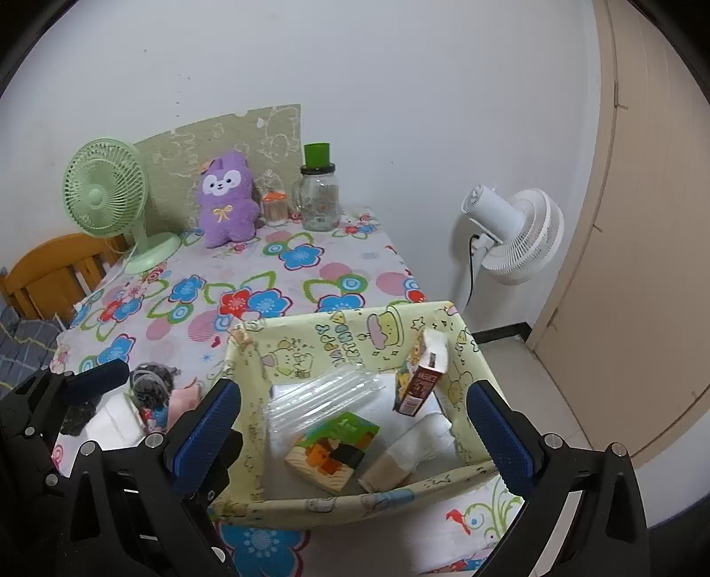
### What's the camera depth reading for the surface at (331, 394) in centimetres? Just the number.
26.7

### whats closer to the camera the surface at (510, 142) or the surface at (237, 190)
surface at (237, 190)

### Give me the range from the camera to the surface at (538, 213). In centimetres, please. Just the number.
53.8

### How far from the camera would you say the surface at (416, 96) is in centimetres? Just the number.
52.4

### Pick the farther one: the surface at (317, 182) or the surface at (392, 432).
surface at (317, 182)

### What's the distance between the surface at (416, 96) and the surface at (392, 432) in centimetres? Just the number.
71.1

### Tell me how far it is between the surface at (317, 182) and the surface at (510, 142). In centimetres, please. Just the number.
61.1

